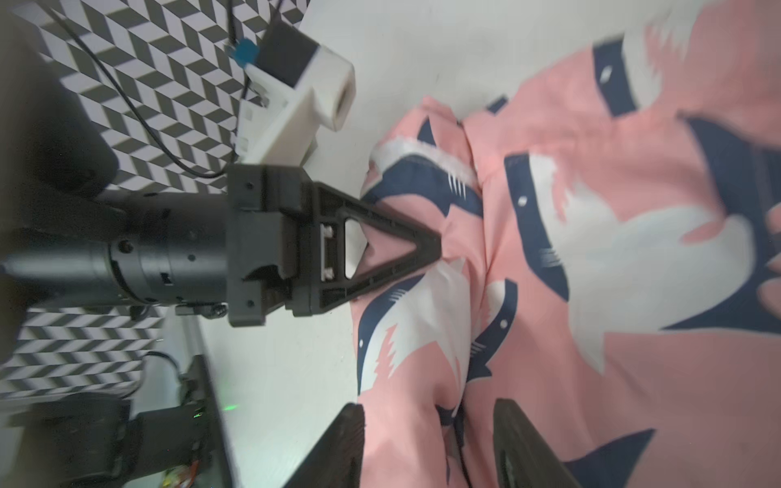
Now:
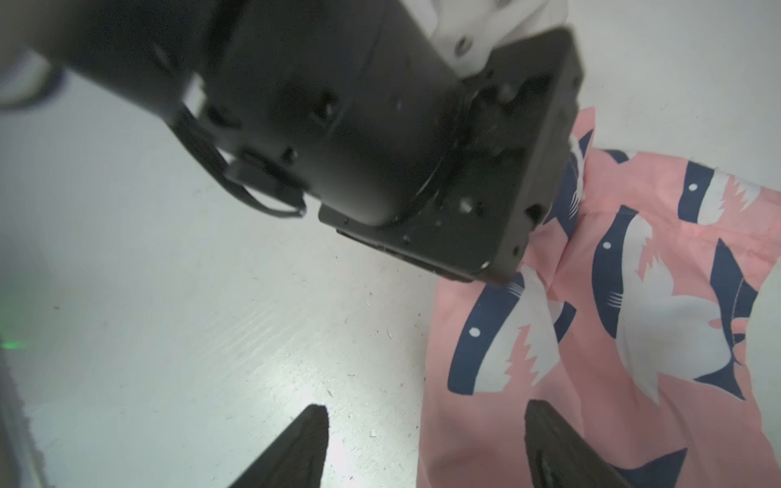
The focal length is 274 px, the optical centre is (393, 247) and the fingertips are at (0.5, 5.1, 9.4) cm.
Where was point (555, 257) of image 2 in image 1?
[477, 240]
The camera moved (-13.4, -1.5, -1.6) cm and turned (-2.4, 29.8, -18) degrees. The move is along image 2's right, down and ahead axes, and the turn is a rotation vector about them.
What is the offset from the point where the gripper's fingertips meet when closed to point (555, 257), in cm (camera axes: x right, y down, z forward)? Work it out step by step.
Match in image 1: (477, 240)
Lens distortion: small
Without the rotation = (477, 240) rotated by (2.4, -29.8, 18) degrees = (333, 232)
Shift in x = 333 - 555 = -222 px
Pixels from centre = 333 - 393 = -60 px
Depth = (focal length * move right - pixels from centre * move ahead) / shift = (274 * (-13.4) - (-60) * (-1.6)) / (-222) = (-3671.6 - 96) / (-222) = -3767.6 / (-222) = 17.0 cm
Right of the camera = (x - centre x) * depth / focal length = (555 - 393) * 17.0 / 274 = 10.1 cm
Down from the camera = (y - centre y) * depth / focal length = (257 - 247) * 17.0 / 274 = 0.6 cm
From the fingertips = (right, down, depth) - fingertips = (10.1, 0.6, 17.0) - (0.5, 5.1, 9.4) = (9.6, -4.5, 7.6) cm
Is that point where the fingertips would close? no
